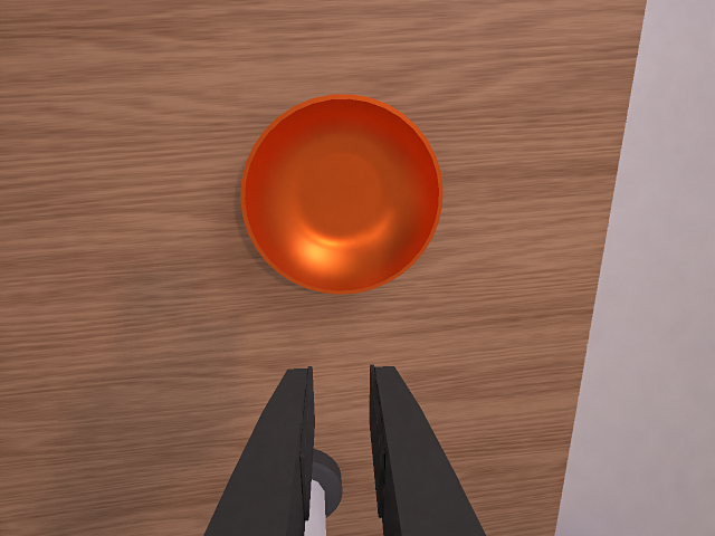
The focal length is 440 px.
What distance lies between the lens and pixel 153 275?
0.349 metres

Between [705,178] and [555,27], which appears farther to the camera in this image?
[705,178]

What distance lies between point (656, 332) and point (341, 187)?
1.301 metres

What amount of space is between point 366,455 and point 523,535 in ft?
0.770

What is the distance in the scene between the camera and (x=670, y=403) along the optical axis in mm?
1374

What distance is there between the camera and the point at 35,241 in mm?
330

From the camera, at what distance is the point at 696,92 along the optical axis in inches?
39.94

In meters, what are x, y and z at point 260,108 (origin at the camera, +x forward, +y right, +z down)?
(0.311, -0.069, -0.114)

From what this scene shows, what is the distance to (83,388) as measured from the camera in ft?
1.249

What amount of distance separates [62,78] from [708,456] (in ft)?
6.511

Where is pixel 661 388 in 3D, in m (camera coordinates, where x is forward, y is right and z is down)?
(1.345, 0.939, 0.370)

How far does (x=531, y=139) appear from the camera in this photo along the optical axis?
0.339 m

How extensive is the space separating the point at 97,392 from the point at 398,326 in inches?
10.68

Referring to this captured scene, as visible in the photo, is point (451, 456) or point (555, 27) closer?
point (555, 27)

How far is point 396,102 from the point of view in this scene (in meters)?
0.319

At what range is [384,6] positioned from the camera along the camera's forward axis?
295mm

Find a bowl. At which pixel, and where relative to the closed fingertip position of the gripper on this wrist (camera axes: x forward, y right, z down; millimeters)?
(341, 193), offset (235, -9, -86)
